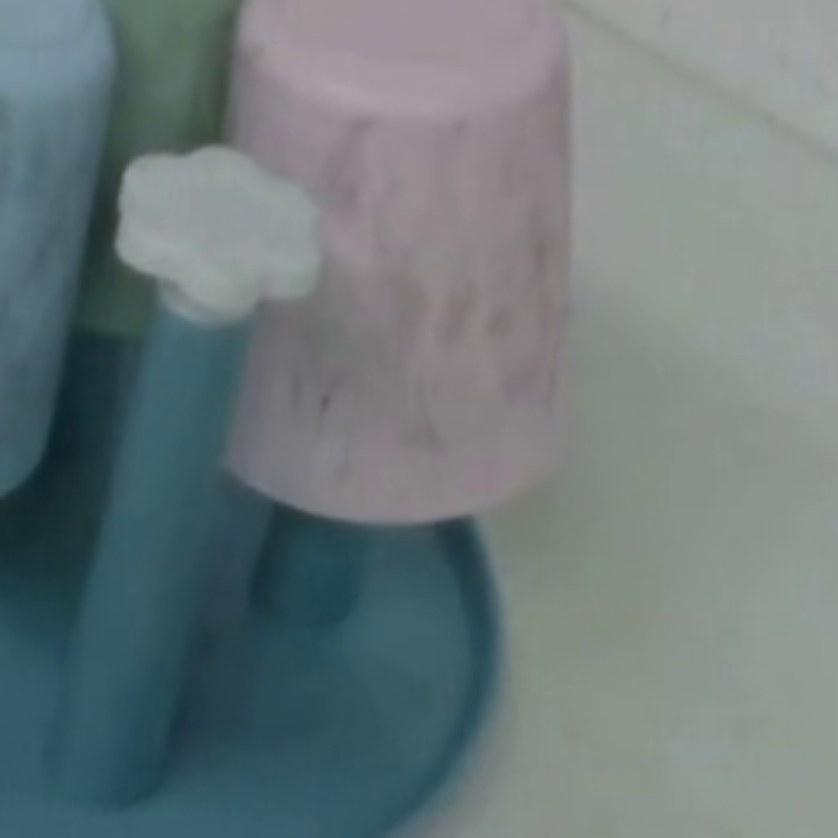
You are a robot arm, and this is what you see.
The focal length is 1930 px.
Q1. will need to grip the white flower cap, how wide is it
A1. Around 3.1 centimetres

